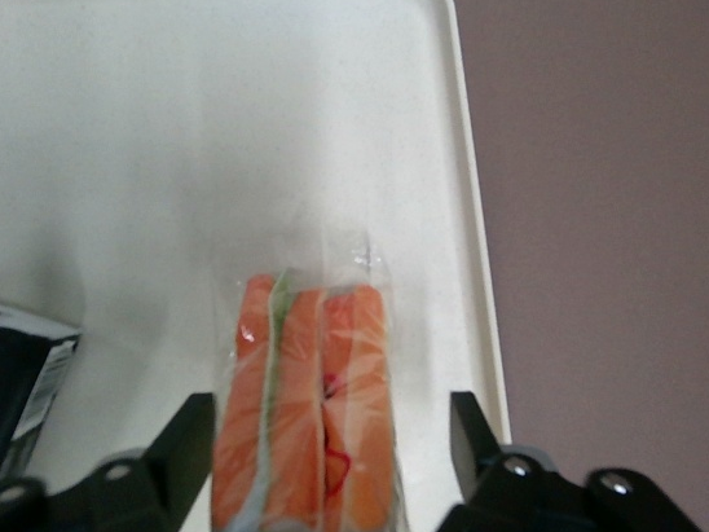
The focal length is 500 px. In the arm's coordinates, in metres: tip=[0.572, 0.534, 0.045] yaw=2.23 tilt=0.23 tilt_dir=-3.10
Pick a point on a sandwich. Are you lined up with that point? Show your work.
Sandwich: pixel (304, 376)
Where the gripper would land: (336, 404)
Error right in the image ≈ -0.009 m
Error up in the image ≈ 0.012 m
Image right, in the arm's axes = (cos(yaw), sin(yaw)) = (cos(2.23), sin(2.23)) = (-0.612, 0.790)
Image up, in the arm's axes = (-sin(yaw), cos(yaw)) = (-0.790, -0.612)
Move = error right × image right + error up × image up = -0.009 × (-0.612, 0.790) + 0.012 × (-0.790, -0.612) = (-0.004, -0.014) m
Goal = tip + move = (0.572, 0.534) + (-0.004, -0.014) = (0.568, 0.520) m
Distance to move = √((-0.004)² + (-0.014)²) = 0.015 m
Lined up (within 0.02 m)? 0.015 < 0.02, so yes
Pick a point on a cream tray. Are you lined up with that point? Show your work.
Cream tray: pixel (208, 78)
Where the gripper would land: (336, 404)
Error right in the image ≈ -0.048 m
Error up in the image ≈ 0.122 m
Image right, in the arm's axes = (cos(yaw), sin(yaw)) = (cos(2.23), sin(2.23)) = (-0.612, 0.790)
Image up, in the arm's axes = (-sin(yaw), cos(yaw)) = (-0.790, -0.612)
Move = error right × image right + error up × image up = -0.048 × (-0.612, 0.790) + 0.122 × (-0.790, -0.612) = (-0.067, -0.113) m
Goal = tip + move = (0.572, 0.534) + (-0.067, -0.113) = (0.505, 0.421) m
Distance to move = √((-0.067)² + (-0.113)²) = 0.131 m
Lined up (within 0.02 m)? 0.131 ≥ 0.02, so no
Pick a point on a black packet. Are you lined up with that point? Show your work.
Black packet: pixel (0, 376)
Where the gripper would land: (336, 404)
Error right in the image ≈ -0.108 m
Error up in the image ≈ 0.009 m
Image right, in the arm's axes = (cos(yaw), sin(yaw)) = (cos(2.23), sin(2.23)) = (-0.612, 0.790)
Image up, in the arm's axes = (-sin(yaw), cos(yaw)) = (-0.790, -0.612)
Move = error right × image right + error up × image up = -0.108 × (-0.612, 0.790) + 0.009 × (-0.790, -0.612) = (0.059, -0.091) m
Goal = tip + move = (0.572, 0.534) + (0.059, -0.091) = (0.631, 0.443) m
Distance to move = √(0.059² + (-0.091)²) = 0.108 m
Lined up (within 0.02 m)? 0.108 ≥ 0.02, so no
